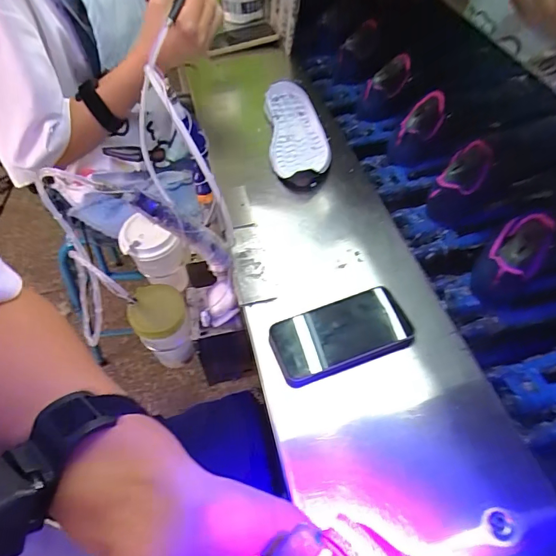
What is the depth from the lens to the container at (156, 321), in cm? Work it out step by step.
Edge pixels: (166, 284), (167, 367)
True size parallel to the image plane ≈ 12.0 cm
Apparent size = √((167 - 166)² + (367 - 284)²) = 83 px
Focal length ≈ 420 px
Depth = focal length × true size / apparent size = 420 × 12.0 / 83 = 60.7 cm
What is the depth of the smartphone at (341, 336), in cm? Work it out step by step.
Edge pixels: (276, 360), (403, 313)
True size parallel to the image plane ≈ 16.0 cm
Apparent size = √((403 - 276)² + (360 - 313)²) = 135 px
Depth = focal length × true size / apparent size = 420 × 16.0 / 135 = 49.8 cm
